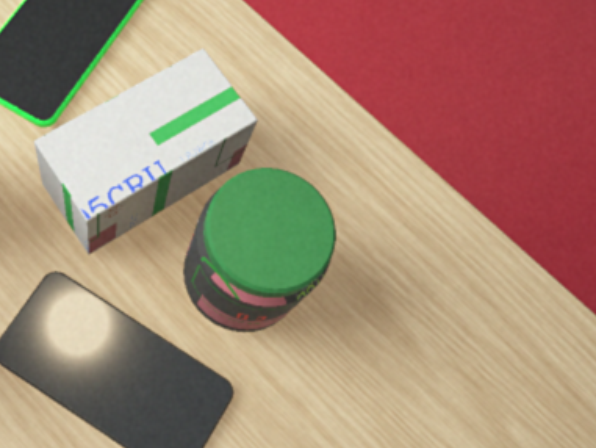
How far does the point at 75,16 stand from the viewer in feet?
1.812

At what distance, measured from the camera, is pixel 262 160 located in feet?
1.835

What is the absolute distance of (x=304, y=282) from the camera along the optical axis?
42.7 centimetres

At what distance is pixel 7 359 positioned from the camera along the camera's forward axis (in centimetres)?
46.5

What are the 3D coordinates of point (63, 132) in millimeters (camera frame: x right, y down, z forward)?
(-143, -56, 454)

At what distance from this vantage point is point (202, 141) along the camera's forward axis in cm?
47.4

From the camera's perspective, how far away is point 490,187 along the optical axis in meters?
1.463

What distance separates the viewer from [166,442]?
474mm

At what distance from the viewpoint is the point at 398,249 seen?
1.843 ft

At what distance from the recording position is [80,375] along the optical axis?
473mm
